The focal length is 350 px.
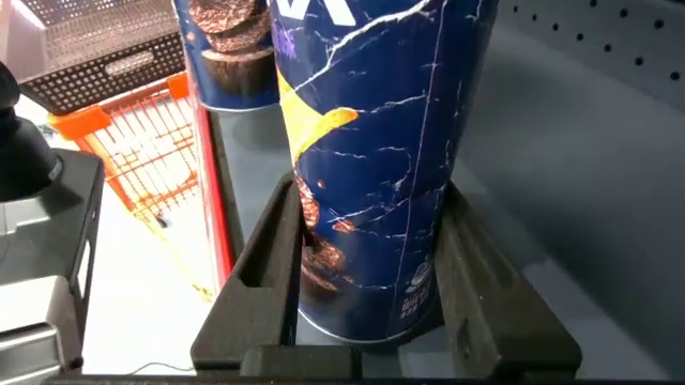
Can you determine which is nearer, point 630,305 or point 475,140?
point 630,305

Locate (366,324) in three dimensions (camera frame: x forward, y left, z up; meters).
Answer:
(0.128, -0.009, -0.049)

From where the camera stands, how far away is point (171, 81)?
0.624 m

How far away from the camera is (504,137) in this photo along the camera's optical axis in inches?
9.62

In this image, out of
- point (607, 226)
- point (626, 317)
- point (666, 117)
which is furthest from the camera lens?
point (666, 117)

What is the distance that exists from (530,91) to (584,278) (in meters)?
0.170

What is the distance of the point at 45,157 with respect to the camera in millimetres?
383

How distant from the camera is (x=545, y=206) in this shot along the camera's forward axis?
20.1cm

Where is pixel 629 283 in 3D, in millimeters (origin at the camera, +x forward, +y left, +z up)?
(165, -137, -44)

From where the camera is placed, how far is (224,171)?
238 mm

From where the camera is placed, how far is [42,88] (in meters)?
0.506

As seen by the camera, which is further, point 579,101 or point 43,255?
point 43,255

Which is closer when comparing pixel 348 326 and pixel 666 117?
pixel 348 326

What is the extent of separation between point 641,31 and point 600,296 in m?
0.202

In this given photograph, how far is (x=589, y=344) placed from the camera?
0.149 metres

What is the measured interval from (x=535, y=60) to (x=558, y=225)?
0.642 feet

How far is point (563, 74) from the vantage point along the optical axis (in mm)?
294

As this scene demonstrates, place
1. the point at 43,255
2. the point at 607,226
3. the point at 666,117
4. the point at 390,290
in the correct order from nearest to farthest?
1. the point at 390,290
2. the point at 607,226
3. the point at 666,117
4. the point at 43,255

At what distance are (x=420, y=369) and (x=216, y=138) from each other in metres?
0.211

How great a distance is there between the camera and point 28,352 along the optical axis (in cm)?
27.3

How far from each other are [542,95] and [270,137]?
21.6cm

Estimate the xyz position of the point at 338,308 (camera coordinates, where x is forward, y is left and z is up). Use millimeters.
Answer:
(125, 1, -42)

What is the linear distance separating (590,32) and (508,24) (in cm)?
9.3
